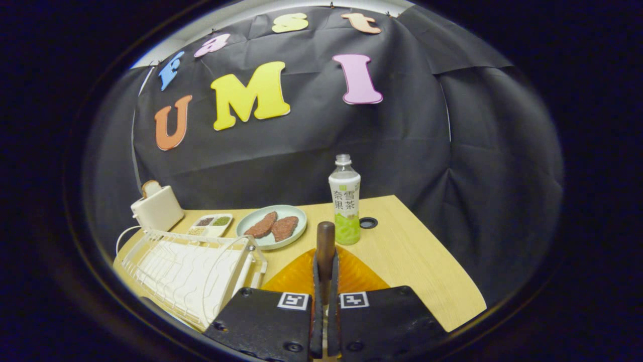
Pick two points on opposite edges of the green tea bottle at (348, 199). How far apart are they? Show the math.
Physical size ≈ 4.9 cm
Edge pixels: (332, 199), (358, 199)
Size in the image = 358 - 332 = 26 px
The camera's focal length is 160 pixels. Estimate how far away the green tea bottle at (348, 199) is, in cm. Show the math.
Distance = focal length × physical size / size in the image = 160 × 4.9 / 26 = 30.2 cm
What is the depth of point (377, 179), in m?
0.646
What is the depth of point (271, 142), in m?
0.578
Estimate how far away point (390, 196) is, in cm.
57.0
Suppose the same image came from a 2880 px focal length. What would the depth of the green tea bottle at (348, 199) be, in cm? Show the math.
Distance = focal length × physical size / size in the image = 2880 × 4.9 / 26 = 542.8 cm
